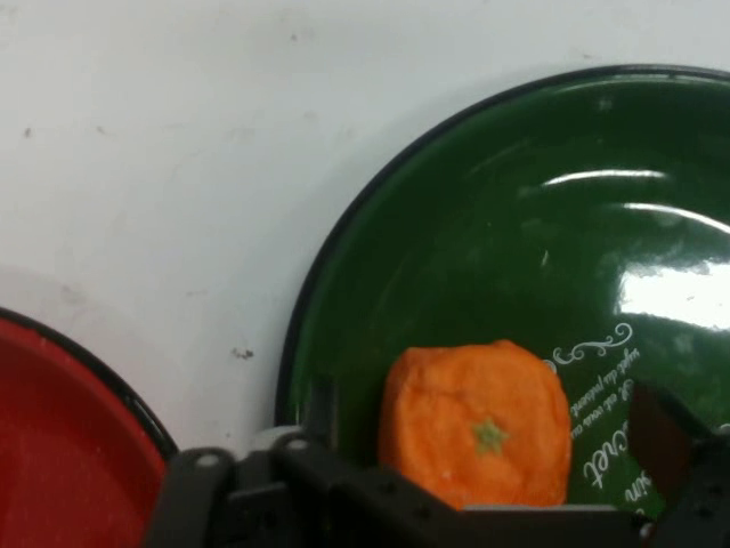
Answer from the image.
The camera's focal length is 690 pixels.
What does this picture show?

A robot gripper is positioned over a soft-looking orange fruit-like object on a green dish, with part of a red dish at the left on a white surface.

how far away is pixel <234, 332> from the camera in this shot
Use centimetres.

24.7 cm

Find the distance between the red plate at <58, 458> and the camera. Use centimetres.

23.5 cm

Estimate the true distance between pixel <15, 327> and the dark green plate at <513, 228>. Use centimetres.

16.8 cm

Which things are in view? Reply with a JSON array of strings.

["green dish", "red dish", "orange fruit-like object", "gripper", "white surface"]

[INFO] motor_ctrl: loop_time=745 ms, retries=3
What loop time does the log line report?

The log line reports a loop time of 745 ms.

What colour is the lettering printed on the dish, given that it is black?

It's white, not black.

Please identify which of the dark green plate at <513, 228> and the orange toy fruit at <479, 421> is nearest the camera.

the orange toy fruit

